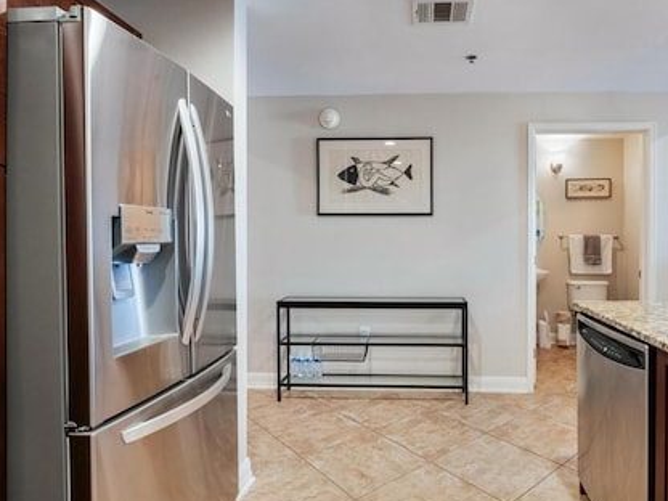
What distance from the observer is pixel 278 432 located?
109 inches

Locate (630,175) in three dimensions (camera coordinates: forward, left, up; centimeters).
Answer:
(439, -333, 84)

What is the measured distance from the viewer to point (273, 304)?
3674 mm

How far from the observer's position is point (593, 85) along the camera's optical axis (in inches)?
120

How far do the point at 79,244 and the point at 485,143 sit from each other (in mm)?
3004

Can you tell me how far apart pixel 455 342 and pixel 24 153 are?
2.94 meters

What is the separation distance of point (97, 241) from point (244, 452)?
56.8 inches

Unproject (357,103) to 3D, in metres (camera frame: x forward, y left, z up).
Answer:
(3.53, -0.22, 1.21)

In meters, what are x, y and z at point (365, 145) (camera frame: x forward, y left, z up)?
(3.51, -0.28, 0.86)

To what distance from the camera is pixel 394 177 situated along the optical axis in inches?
136

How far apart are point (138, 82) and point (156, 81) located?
7cm

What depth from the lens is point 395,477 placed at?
215 centimetres

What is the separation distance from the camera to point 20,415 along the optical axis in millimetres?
1204

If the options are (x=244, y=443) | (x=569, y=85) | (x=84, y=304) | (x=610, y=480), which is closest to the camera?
(x=84, y=304)

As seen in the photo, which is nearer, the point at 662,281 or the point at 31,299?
the point at 31,299

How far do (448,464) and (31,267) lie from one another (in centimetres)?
209

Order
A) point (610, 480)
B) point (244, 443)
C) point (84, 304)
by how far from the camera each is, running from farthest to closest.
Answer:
point (244, 443), point (610, 480), point (84, 304)

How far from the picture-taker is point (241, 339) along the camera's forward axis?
2121 millimetres

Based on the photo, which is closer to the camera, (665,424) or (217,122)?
(665,424)

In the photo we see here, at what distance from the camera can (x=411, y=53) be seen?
8.85ft

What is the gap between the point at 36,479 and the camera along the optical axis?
46.9 inches

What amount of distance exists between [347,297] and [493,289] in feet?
3.94

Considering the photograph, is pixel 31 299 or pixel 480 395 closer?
pixel 31 299
